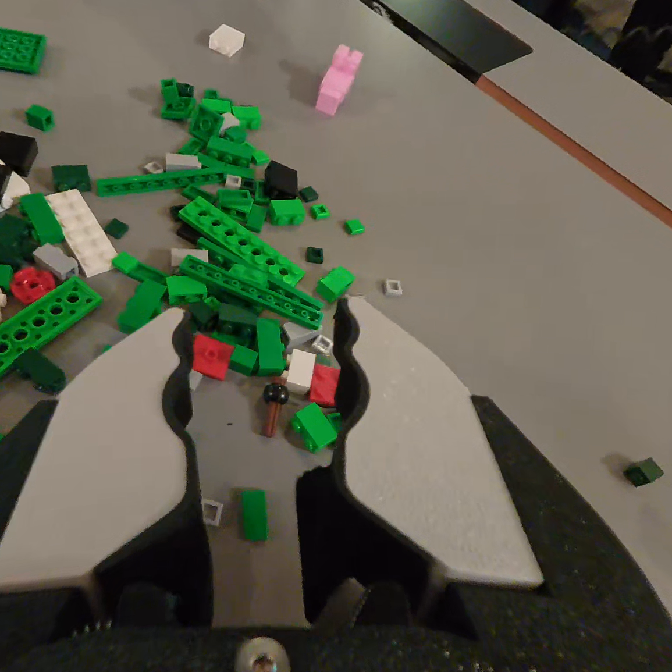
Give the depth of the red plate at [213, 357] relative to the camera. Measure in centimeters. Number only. 18.1
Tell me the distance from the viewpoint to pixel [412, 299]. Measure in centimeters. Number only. 24.1
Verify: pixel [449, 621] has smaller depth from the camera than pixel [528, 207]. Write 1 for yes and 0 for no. 1
